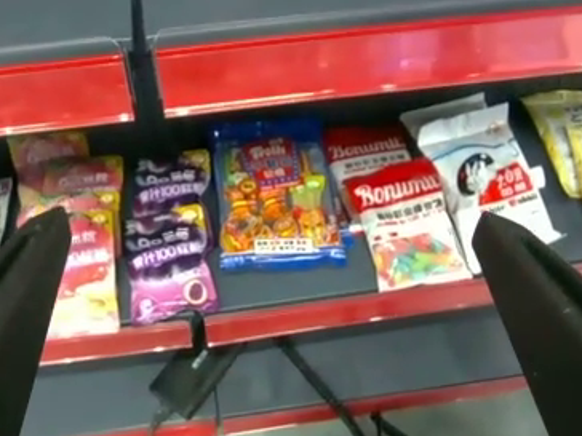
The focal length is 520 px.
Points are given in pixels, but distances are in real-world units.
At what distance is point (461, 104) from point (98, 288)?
0.564 metres

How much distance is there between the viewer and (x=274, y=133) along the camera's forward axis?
74.7 centimetres

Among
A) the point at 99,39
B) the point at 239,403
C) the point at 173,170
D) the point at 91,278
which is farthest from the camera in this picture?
the point at 239,403

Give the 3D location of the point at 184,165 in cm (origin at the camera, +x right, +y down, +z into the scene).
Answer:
(-14.7, -7.1, 71.7)

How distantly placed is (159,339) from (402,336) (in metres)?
0.559

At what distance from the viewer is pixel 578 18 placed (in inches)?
13.19

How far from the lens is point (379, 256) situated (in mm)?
674

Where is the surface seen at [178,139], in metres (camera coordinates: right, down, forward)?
(-0.161, -0.109, 0.742)

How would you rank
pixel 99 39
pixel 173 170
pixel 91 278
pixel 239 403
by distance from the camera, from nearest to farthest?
pixel 99 39 < pixel 91 278 < pixel 173 170 < pixel 239 403

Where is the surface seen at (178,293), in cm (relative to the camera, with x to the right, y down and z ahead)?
(-13.8, 9.3, 62.5)

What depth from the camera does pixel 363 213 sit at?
68.6cm

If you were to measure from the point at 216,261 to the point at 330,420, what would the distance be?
510 millimetres

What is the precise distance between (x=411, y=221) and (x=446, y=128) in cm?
14.6

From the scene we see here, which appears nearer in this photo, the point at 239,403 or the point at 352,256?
the point at 352,256

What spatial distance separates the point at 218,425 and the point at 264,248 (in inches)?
17.87

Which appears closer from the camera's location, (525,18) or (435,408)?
(525,18)

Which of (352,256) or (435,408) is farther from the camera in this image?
(435,408)

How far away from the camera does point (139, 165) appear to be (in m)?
0.715

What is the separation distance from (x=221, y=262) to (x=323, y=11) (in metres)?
0.388

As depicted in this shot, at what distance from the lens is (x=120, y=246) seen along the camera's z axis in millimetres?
661

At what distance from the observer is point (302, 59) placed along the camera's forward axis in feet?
1.033

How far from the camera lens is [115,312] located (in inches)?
24.23

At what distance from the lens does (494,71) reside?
343 mm
